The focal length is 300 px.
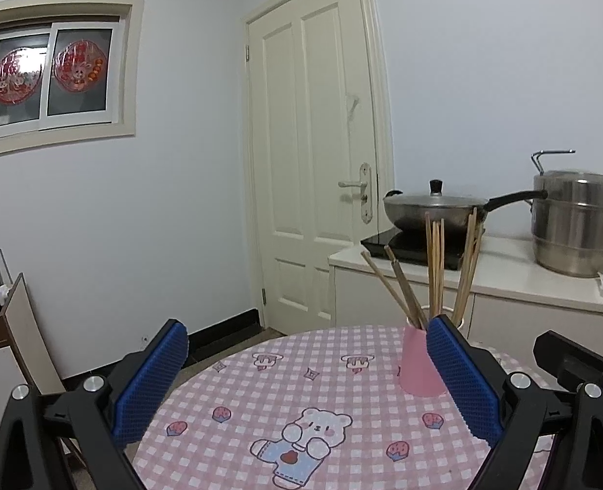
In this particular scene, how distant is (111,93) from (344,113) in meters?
1.228

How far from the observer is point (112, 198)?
1.284 metres

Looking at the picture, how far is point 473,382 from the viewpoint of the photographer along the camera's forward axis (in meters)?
0.075

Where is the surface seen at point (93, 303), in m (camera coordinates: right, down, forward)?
(-1.066, 0.307, 1.256)

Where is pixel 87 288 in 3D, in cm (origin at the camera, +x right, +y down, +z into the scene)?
(-107.5, 22.6, 123.1)

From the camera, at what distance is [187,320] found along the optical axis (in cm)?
167.8

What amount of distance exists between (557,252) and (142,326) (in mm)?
1814

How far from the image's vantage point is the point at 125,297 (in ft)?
4.549

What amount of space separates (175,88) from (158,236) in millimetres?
829

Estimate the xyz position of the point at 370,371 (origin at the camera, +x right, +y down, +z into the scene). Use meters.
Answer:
(0.105, 0.197, 0.430)

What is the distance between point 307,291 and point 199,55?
1527 millimetres

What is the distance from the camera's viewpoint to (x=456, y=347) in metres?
0.089

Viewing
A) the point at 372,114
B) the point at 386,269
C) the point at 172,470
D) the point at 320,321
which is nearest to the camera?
the point at 172,470

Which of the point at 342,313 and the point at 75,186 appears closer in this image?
the point at 342,313

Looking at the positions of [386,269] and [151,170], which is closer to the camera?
[386,269]

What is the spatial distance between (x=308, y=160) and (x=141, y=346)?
1368 mm

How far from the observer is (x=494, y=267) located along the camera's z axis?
630mm

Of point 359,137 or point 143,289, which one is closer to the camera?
point 359,137

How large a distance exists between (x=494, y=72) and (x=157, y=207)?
64.94 inches

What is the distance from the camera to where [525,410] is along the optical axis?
0.053 m

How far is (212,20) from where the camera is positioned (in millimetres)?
1451

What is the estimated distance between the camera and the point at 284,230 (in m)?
1.676

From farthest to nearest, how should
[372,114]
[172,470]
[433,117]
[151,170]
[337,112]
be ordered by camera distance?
[151,170] > [337,112] > [372,114] > [433,117] > [172,470]
